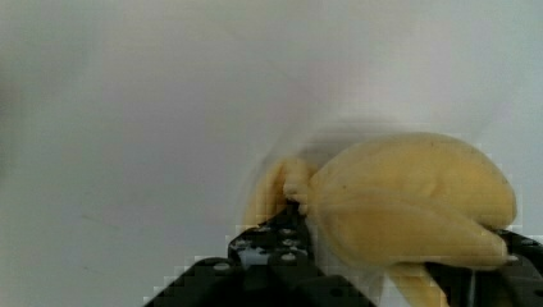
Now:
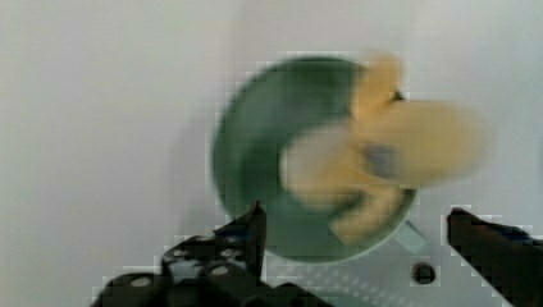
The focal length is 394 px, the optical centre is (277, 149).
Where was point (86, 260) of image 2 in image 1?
out of view
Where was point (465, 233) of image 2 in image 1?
moved
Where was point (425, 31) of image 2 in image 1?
out of view
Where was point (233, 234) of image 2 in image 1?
on the gripper
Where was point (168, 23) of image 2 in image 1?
out of view
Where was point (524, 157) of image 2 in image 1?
out of view
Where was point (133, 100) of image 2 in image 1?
out of view
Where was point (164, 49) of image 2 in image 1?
out of view
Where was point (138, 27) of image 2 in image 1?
out of view
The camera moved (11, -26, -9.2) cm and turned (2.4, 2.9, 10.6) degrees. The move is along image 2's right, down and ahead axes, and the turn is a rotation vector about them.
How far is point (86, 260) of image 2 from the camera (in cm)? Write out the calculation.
In image 1: out of view, so can't triangulate
Estimated depth ~ 29.0 cm
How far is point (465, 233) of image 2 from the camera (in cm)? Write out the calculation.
In image 1: it moved, so can't triangulate
Estimated depth ~ 15.0 cm
